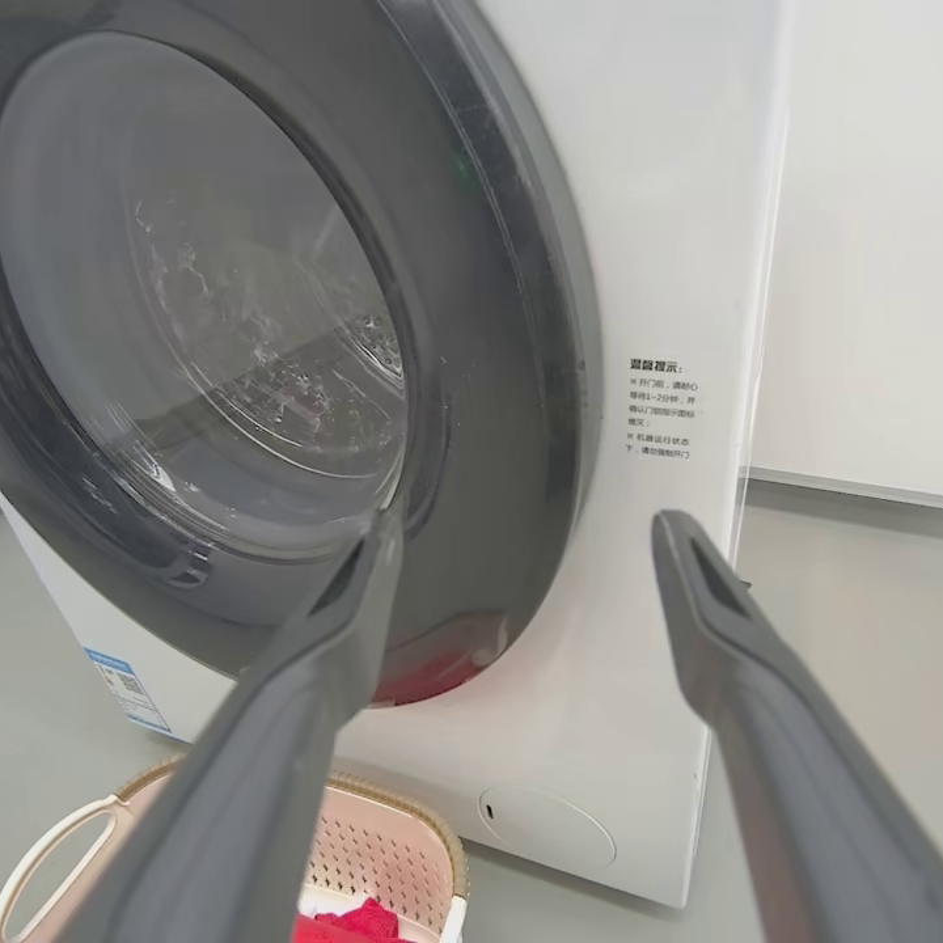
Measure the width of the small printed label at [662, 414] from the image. 2.8 cm.
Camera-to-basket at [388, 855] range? 47.0 cm.
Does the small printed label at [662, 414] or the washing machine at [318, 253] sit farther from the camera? The washing machine.
